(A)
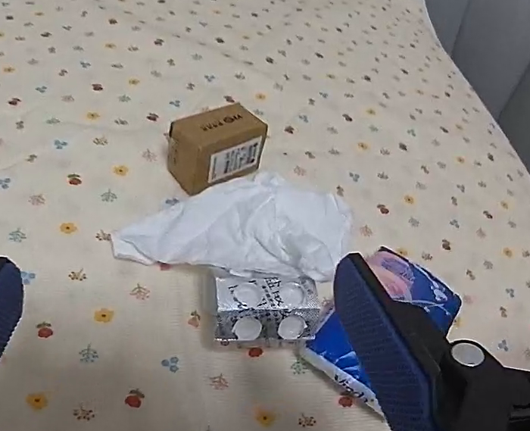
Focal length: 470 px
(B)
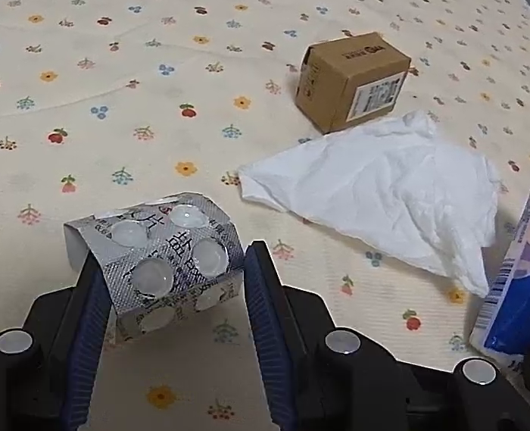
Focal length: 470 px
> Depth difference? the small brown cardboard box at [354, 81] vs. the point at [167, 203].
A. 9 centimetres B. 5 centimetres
B
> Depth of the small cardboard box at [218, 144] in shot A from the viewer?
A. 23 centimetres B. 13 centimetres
A
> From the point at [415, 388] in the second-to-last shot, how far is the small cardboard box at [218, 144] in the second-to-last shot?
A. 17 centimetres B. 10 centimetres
A
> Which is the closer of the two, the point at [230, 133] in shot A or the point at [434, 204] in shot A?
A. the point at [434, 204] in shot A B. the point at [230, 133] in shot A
B
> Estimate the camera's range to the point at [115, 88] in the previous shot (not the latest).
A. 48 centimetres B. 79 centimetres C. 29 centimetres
C
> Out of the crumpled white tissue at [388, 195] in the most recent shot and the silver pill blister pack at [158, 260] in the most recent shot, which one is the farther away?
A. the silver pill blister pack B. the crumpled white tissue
B
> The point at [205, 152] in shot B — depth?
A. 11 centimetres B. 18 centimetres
B
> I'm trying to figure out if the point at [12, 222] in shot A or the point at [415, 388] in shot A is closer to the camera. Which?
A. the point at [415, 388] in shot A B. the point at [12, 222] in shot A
A
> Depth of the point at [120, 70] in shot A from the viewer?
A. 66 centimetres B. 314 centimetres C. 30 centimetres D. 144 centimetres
C
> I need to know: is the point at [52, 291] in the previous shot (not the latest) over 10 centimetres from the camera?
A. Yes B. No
A
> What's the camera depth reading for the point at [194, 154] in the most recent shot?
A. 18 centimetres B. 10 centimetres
A
